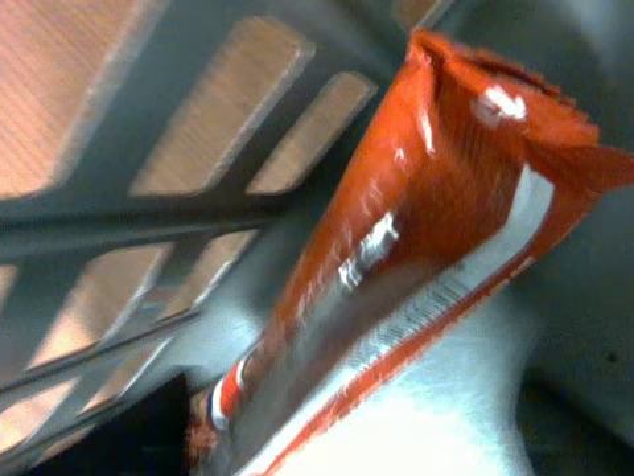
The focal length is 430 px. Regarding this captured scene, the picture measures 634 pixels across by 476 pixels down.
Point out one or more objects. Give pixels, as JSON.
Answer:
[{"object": "shiny orange-red packet", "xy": [415, 251]}]

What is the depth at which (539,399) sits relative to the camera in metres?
0.081

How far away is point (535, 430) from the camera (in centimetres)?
8.2

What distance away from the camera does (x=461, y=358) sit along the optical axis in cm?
9.7

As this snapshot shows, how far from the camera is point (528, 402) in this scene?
0.281ft
